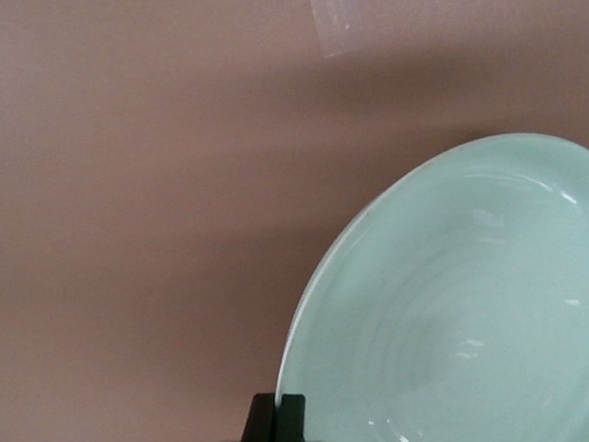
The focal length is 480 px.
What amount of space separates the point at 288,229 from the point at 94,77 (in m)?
0.146

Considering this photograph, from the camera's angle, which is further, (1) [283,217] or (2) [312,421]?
(1) [283,217]

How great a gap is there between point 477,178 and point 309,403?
87 mm

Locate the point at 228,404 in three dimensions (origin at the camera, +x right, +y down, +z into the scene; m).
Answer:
(-0.051, 0.142, 0.367)

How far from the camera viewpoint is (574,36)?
23.3 centimetres

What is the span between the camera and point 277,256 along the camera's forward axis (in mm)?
311

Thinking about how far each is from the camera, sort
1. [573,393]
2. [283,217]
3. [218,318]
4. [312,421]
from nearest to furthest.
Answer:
[312,421], [573,393], [283,217], [218,318]

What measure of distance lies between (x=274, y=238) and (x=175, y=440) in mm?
209

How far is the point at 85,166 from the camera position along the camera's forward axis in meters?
0.312

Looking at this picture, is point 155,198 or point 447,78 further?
point 155,198

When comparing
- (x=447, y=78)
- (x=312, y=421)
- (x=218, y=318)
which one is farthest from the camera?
(x=218, y=318)

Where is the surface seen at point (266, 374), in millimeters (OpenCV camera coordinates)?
(-20, 114, 350)

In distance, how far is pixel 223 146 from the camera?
0.289 m

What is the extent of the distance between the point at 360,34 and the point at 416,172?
0.442 feet

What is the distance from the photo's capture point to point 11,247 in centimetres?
34.4

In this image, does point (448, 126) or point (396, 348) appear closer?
point (396, 348)

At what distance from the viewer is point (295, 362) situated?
0.475 feet

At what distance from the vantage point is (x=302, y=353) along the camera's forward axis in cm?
14.5

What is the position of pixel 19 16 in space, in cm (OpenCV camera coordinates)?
(-15.7, -11.6, 28.1)

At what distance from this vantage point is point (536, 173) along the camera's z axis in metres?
0.149

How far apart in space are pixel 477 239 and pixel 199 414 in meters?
0.301

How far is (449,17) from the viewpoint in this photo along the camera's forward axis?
0.240 m

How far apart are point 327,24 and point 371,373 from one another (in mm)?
181
